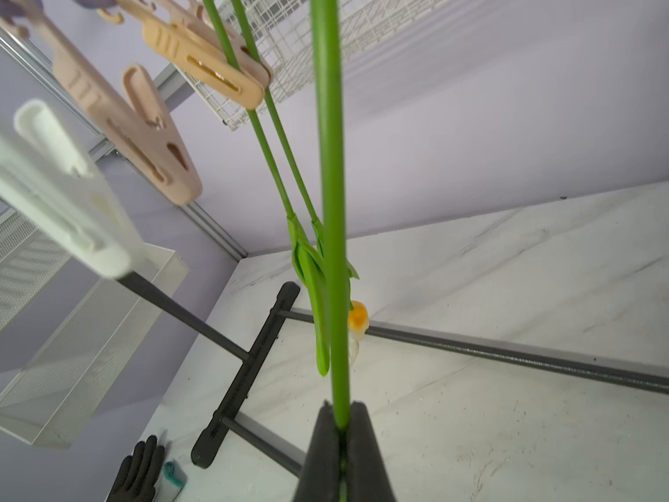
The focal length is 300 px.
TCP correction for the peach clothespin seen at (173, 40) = left 86 millimeters; up 110 millimeters
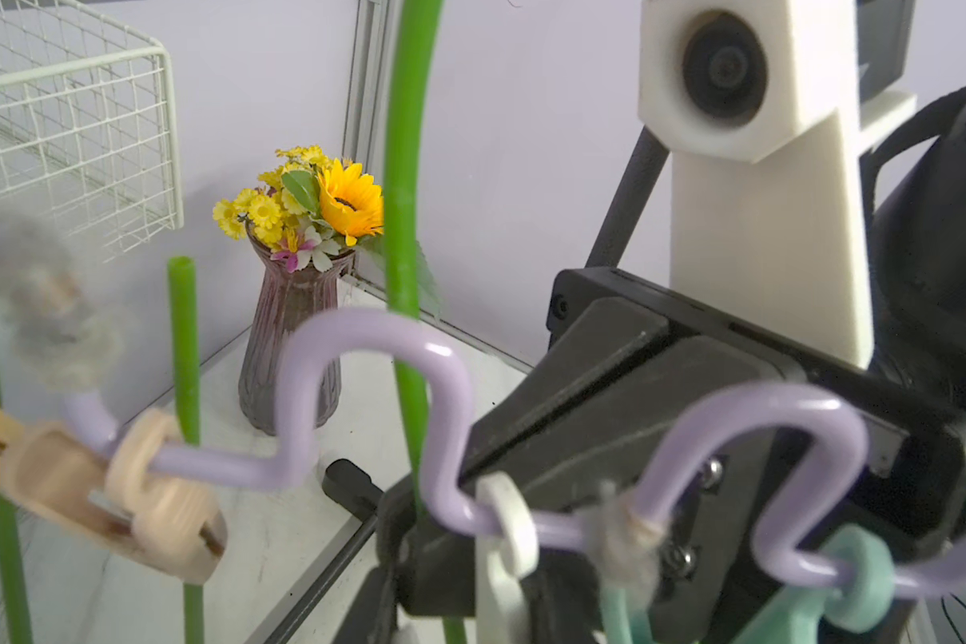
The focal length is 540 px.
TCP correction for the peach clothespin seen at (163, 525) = left 45 millimeters; up 24 millimeters
